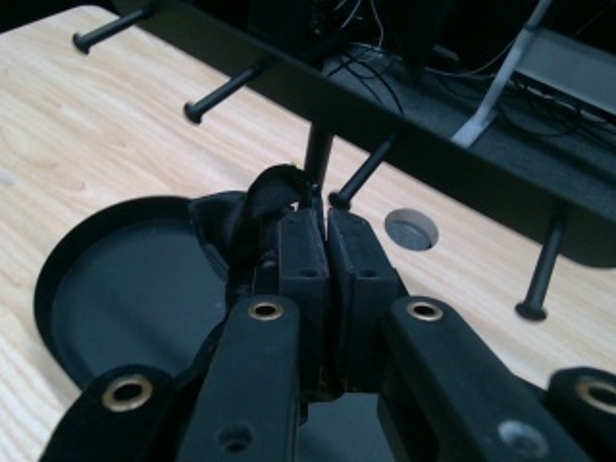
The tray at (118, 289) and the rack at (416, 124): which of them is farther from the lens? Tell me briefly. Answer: The tray is further away.
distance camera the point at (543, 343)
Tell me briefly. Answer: Roughly 32.8 centimetres.
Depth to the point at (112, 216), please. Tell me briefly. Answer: Close to 32.3 centimetres.
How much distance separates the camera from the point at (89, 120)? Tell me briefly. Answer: Depth: 42.1 centimetres.
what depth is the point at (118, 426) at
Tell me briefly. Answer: Close to 5.2 centimetres.
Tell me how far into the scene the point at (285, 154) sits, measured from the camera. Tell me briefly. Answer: About 42.6 centimetres from the camera.
